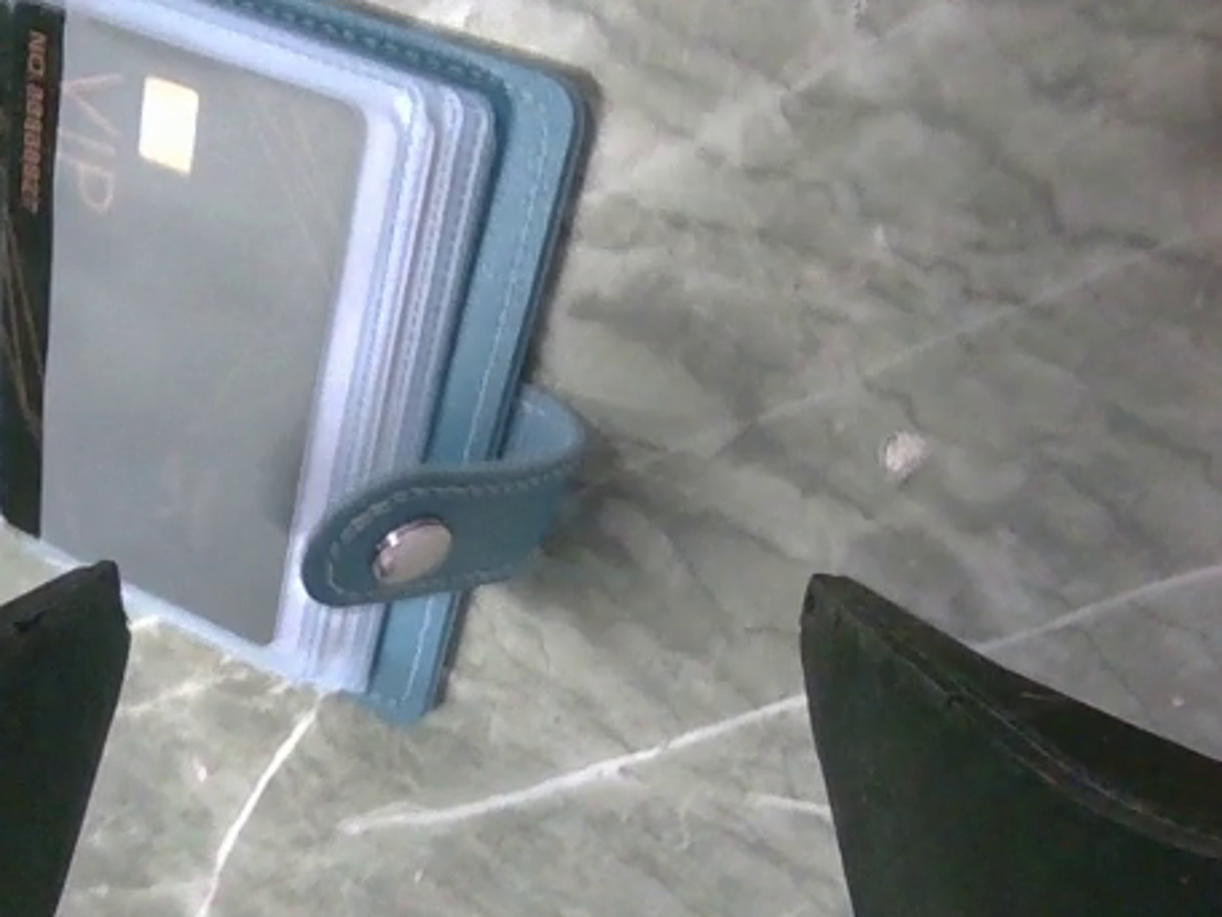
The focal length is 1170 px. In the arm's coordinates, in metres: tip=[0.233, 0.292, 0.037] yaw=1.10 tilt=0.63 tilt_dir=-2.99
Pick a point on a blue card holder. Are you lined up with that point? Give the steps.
Blue card holder: at (435, 529)
Where the gripper would land if lowered straight down: (455, 596)
Error right in the picture: about 0.003 m
Error up in the picture: about 0.015 m
Picture right, in the arm's axes = (cos(yaw), sin(yaw)) = (cos(1.10), sin(1.10)) = (0.454, 0.891)
Picture up, in the arm's axes = (-sin(yaw), cos(yaw)) = (-0.891, 0.454)
Move = error right * picture right + error up * picture up = 0.003 * (0.454, 0.891) + 0.015 * (-0.891, 0.454) = (-0.012, 0.009) m
New position = tip + move = (0.233, 0.292) + (-0.012, 0.009) = (0.221, 0.301) m
Length of the move = sqrt((-0.012)^2 + 0.009^2) = 0.015 m
Lined up (within 0.02 m)? 0.015 < 0.02, so yes
